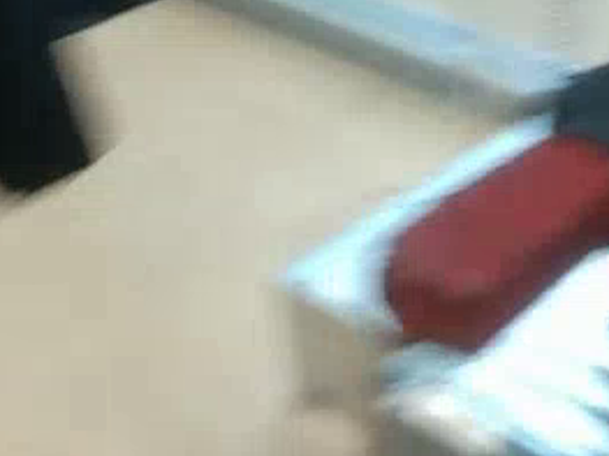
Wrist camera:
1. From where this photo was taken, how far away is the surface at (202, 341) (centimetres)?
Close to 51.4 centimetres.
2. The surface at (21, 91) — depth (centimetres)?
Somewhere near 24.1 centimetres.
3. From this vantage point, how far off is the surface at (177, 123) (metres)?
0.647 metres or so.
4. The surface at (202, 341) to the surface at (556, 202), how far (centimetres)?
They're about 29.8 centimetres apart.
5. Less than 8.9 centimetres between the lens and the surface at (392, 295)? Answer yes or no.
No.
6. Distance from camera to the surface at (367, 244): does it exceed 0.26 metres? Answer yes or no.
Yes.
